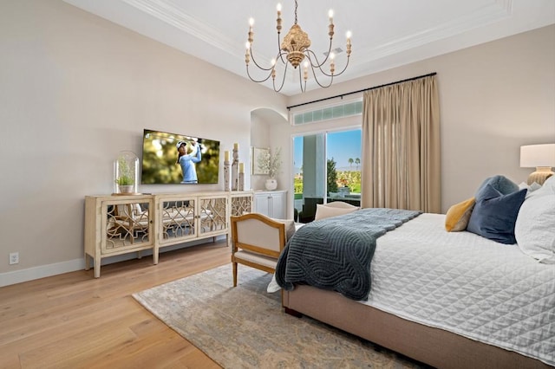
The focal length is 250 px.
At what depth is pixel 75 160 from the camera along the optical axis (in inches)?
115

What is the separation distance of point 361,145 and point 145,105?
3.60 meters

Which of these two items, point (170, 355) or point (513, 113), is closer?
point (170, 355)

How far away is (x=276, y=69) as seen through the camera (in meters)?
4.60

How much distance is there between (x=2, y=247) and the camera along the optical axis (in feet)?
8.16

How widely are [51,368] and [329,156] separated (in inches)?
189

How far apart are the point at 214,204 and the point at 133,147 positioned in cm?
135

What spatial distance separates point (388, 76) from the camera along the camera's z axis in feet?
14.2

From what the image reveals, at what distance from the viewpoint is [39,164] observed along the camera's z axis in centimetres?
268

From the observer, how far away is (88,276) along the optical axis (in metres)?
2.75

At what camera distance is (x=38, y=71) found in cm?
266

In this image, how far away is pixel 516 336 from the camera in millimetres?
1165

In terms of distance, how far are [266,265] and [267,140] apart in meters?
4.32

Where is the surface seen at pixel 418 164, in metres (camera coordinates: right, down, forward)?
(2.17, -0.31, 3.89)

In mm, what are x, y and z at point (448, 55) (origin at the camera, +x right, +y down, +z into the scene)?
(2553, -1919, 3764)

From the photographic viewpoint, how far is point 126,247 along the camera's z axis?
2938 millimetres

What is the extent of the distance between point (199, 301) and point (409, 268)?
1696 mm

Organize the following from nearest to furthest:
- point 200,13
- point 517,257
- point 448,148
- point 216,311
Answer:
point 517,257
point 216,311
point 200,13
point 448,148

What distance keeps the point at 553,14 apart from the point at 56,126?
578 cm

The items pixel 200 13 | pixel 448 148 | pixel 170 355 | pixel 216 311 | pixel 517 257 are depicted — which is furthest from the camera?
pixel 448 148

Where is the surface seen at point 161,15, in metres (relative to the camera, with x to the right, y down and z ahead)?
(-1.39, -2.04, 3.04)

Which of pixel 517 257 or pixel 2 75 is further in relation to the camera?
pixel 2 75
